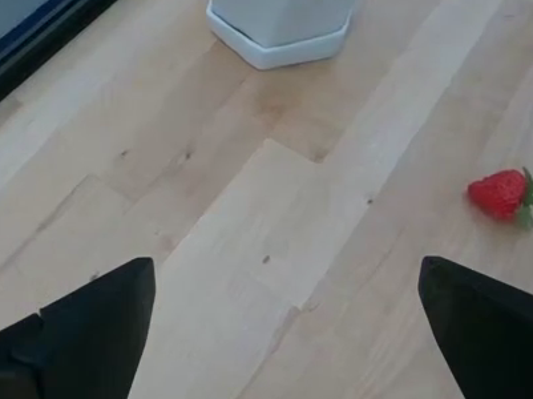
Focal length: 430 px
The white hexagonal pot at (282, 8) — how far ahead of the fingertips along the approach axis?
Around 240 millimetres.

